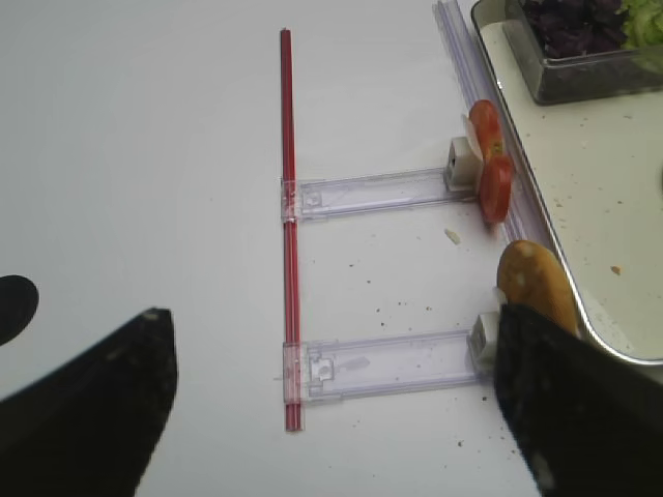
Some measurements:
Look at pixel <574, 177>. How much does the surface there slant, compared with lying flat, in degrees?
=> 0
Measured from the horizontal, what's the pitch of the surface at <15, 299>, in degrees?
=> 0
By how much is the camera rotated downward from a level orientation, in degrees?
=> 59
